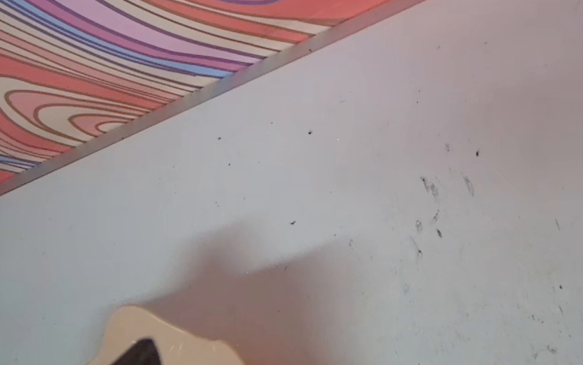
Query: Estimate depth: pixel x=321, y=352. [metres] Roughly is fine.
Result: 0.32m
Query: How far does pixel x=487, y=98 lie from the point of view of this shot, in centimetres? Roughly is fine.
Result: 30cm
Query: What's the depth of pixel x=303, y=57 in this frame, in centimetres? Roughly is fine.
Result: 42cm
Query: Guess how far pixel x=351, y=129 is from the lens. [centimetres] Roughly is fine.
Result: 36cm
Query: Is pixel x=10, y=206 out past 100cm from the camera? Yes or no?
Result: No
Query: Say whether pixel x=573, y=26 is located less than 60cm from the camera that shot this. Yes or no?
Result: Yes
